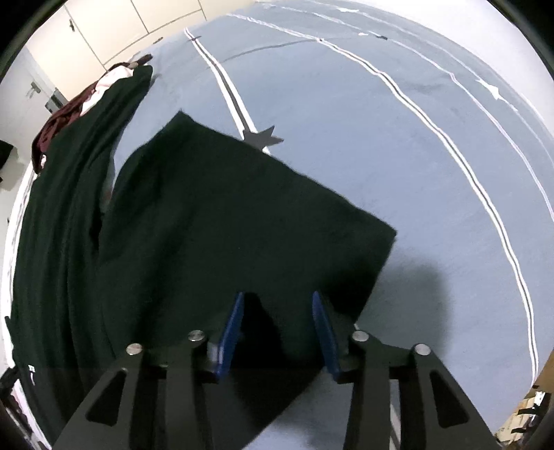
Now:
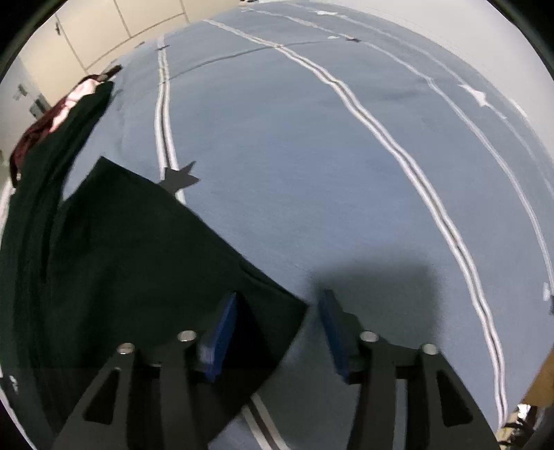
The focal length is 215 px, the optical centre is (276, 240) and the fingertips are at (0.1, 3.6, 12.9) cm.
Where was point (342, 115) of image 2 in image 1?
[392, 101]
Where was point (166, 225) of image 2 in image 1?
[251, 174]
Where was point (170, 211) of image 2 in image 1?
[256, 161]
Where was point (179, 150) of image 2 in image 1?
[254, 117]
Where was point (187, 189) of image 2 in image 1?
[271, 147]
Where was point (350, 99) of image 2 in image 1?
[396, 89]
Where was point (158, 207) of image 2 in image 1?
[242, 157]
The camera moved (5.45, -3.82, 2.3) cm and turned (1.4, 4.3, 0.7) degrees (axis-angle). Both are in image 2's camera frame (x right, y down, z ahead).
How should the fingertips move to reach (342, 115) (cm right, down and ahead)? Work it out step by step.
Same point in image 1: (392, 101)
Lens distortion: too large to triangulate
Depth by eye ~ 17.1 cm
Right of the camera ~ 6.3 cm
Down from the camera ~ -11.9 cm
Offset = (right, down, depth) - fingertips = (6.3, -11.9, 17.1) - (0.1, 3.6, 12.9) = (6.2, -15.5, 4.2) cm
Would closing now pinch that exact spot? no
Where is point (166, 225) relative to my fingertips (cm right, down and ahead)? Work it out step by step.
Same point in image 1: (251, 174)
Lens distortion: too large to triangulate
Depth by eye ~ 14.0 cm
Right of the camera ~ -7.9 cm
Down from the camera ~ -1.0 cm
Offset = (right, down, depth) - fingertips = (-7.9, -1.0, 14.0) - (0.1, 3.6, 12.9) = (-8.0, -4.6, 1.1) cm
Would closing now pinch that exact spot? no
